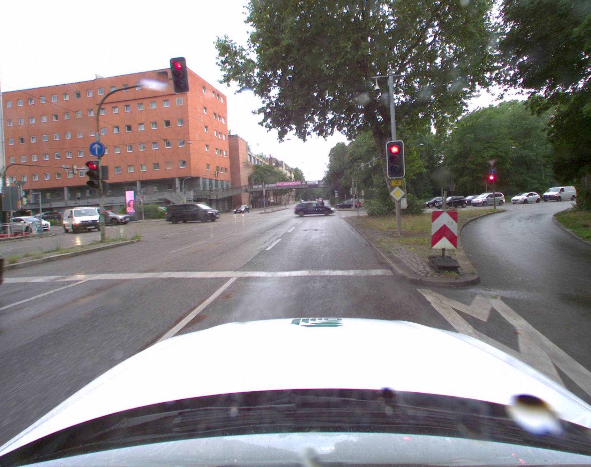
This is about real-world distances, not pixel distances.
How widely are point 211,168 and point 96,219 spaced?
41917mm

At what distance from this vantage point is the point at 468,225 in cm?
1611

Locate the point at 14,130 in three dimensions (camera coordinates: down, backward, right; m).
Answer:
(-21.45, -66.15, -58.49)

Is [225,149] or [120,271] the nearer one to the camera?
[120,271]

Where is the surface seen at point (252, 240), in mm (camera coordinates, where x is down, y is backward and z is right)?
(242, -12750, -1691)

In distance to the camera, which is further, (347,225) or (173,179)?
(173,179)

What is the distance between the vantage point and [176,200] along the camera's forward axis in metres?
56.3

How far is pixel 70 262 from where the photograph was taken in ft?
31.3

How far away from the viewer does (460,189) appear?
59617 millimetres

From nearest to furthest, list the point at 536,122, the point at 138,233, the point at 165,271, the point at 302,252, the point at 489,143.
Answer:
the point at 165,271 → the point at 302,252 → the point at 138,233 → the point at 489,143 → the point at 536,122

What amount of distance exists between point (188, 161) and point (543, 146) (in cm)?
6525

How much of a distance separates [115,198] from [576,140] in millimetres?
68807

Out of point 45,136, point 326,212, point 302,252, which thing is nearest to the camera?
point 302,252

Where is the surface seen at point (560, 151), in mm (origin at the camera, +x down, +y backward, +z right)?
(-6432, -23079, 21254)

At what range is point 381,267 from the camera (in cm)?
684

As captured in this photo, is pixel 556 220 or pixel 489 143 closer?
pixel 556 220

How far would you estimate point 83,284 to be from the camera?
6.50m

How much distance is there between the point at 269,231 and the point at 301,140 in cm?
1307

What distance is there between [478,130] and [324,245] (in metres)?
56.3

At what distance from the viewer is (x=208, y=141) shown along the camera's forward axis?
64.8 metres

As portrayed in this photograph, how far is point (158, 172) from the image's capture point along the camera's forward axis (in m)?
59.7

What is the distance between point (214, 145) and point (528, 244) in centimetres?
6567

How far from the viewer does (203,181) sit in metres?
62.4
